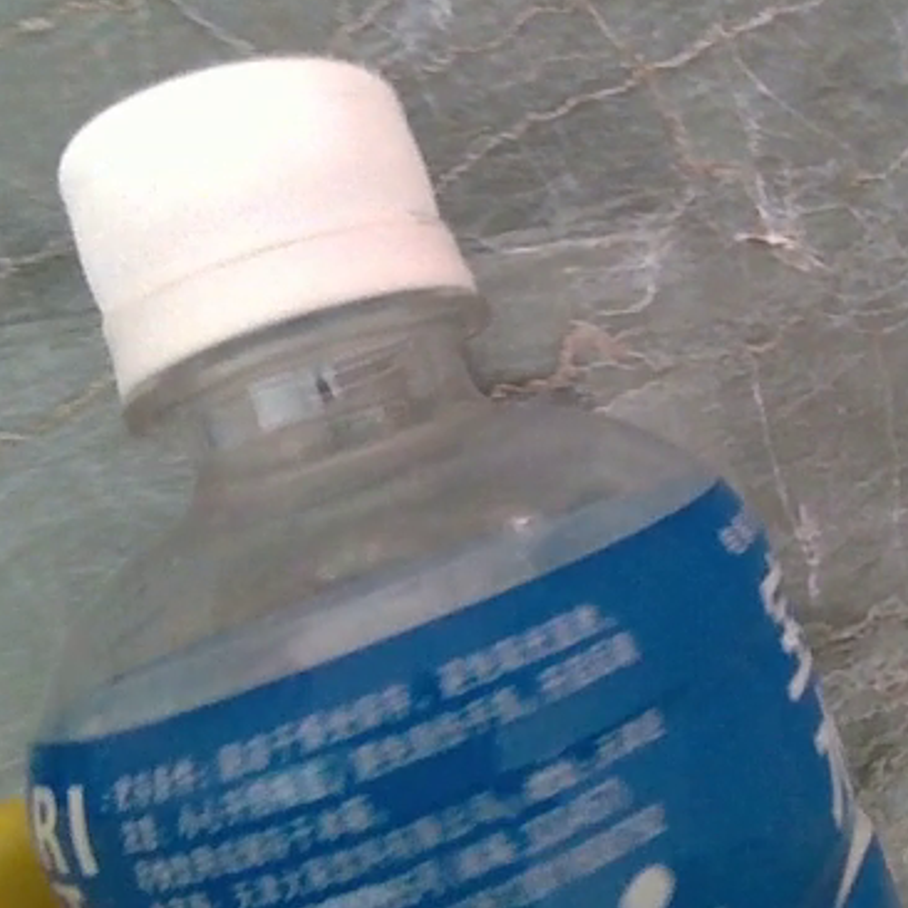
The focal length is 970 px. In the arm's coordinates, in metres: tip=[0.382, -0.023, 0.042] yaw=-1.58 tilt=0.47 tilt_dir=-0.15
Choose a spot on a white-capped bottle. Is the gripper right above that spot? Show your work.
White-capped bottle: pixel (435, 762)
Where the gripper would land: (579, 833)
Gap right in the image ~ -0.012 m
Gap up in the image ~ 0.015 m
Image right, in the arm's axes = (cos(yaw), sin(yaw)) = (cos(-1.58), sin(-1.58)) = (-0.009, -1.000)
Image up, in the arm's axes = (-sin(yaw), cos(yaw)) = (1.000, -0.009)
Move = gap right * image right + gap up * image up = -0.012 * (-0.009, -1.000) + 0.015 * (1.000, -0.009) = (0.015, 0.012) m
Target = tip + move = (0.382, -0.023) + (0.015, 0.012) = (0.397, -0.011) m
Distance to move = sqrt(0.015**2 + 0.012**2) = 0.019 m
Lined up (within 0.02 m)? 0.019 < 0.02, so yes
